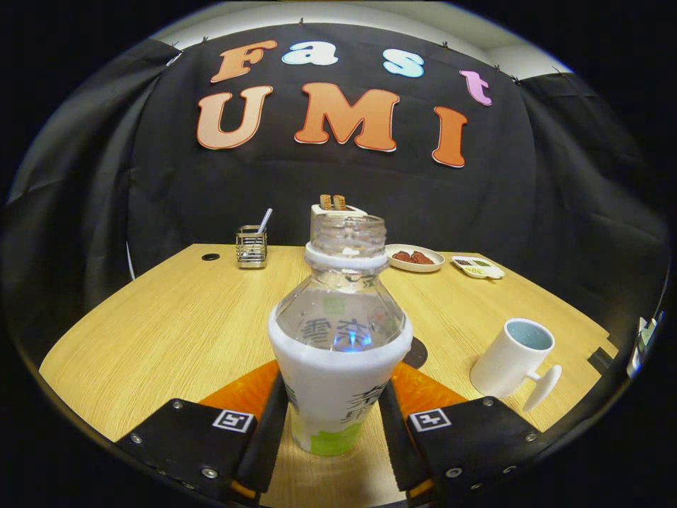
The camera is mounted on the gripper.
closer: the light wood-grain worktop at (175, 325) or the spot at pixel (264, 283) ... light wood-grain worktop at (175, 325)
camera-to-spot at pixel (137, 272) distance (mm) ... 742
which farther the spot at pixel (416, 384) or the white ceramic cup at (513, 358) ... white ceramic cup at (513, 358)
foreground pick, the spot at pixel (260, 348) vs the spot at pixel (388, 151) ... spot at pixel (260, 348)
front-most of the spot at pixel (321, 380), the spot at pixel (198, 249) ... spot at pixel (321, 380)
